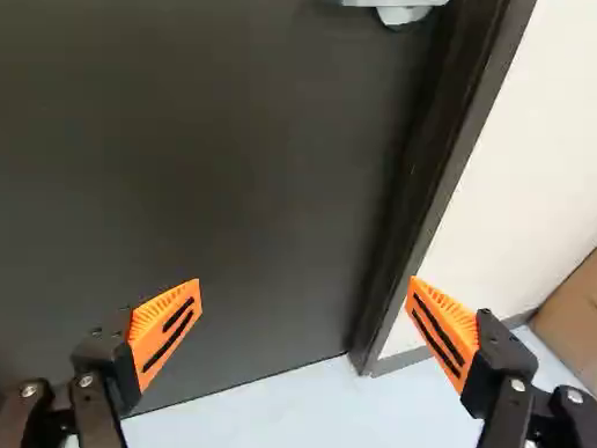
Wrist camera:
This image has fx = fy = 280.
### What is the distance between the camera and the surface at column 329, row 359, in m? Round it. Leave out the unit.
0.97

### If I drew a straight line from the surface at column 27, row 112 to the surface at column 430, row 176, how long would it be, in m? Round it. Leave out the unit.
0.55

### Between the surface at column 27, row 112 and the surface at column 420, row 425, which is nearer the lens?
surface at column 27, row 112

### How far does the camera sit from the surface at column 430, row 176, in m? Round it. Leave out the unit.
0.44

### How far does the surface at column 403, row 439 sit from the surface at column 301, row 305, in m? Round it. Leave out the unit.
0.51

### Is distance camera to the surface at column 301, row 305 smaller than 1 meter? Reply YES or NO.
YES

